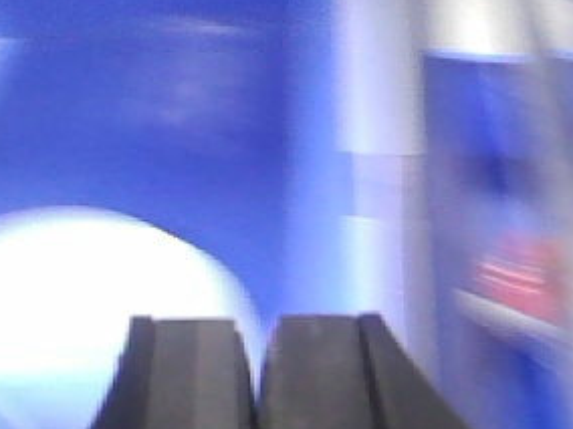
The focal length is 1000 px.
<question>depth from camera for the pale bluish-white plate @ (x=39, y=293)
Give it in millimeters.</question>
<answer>532 mm</answer>
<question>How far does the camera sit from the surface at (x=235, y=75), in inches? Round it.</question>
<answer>27 in</answer>
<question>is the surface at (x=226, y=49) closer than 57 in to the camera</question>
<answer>Yep</answer>
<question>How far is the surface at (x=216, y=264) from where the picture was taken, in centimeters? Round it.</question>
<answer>56 cm</answer>
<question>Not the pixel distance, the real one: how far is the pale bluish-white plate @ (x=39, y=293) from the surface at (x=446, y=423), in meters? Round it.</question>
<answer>0.46 m</answer>
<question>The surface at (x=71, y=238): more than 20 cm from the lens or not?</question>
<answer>Yep</answer>
